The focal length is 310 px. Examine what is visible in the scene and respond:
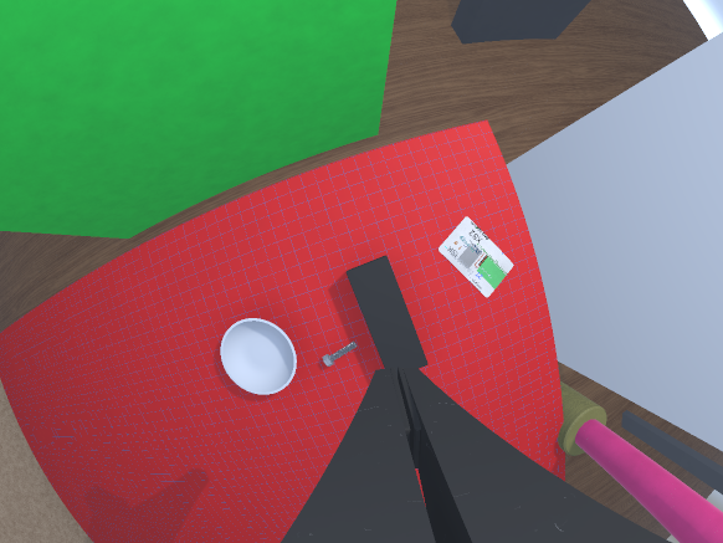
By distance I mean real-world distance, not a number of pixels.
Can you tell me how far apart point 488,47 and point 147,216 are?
171.6 centimetres

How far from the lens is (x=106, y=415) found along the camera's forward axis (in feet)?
1.18

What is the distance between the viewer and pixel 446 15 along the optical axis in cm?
110.7

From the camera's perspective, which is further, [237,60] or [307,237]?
[237,60]

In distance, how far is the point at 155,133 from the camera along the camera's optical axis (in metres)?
0.57

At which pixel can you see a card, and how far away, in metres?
(476, 256), 0.344 metres

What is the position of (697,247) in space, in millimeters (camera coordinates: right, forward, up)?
(538, 280, 31)

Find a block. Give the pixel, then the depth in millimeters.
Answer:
(386, 314), 317 millimeters

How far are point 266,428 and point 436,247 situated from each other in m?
0.31

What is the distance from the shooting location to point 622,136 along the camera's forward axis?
37.3cm

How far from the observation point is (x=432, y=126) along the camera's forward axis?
3.741 ft

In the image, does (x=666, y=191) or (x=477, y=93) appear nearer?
(x=666, y=191)

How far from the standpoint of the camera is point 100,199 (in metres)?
0.70

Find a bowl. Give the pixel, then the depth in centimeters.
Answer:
(259, 355), 34.7 centimeters

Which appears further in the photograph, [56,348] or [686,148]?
[56,348]

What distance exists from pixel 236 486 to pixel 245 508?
52mm

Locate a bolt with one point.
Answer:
(338, 354)

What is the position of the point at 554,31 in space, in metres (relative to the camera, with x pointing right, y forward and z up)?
(1.009, 1.029, 1.238)

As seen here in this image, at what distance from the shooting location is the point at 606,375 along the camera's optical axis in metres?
0.61

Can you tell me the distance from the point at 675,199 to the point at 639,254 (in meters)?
0.15

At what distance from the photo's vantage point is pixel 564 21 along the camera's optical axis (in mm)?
932
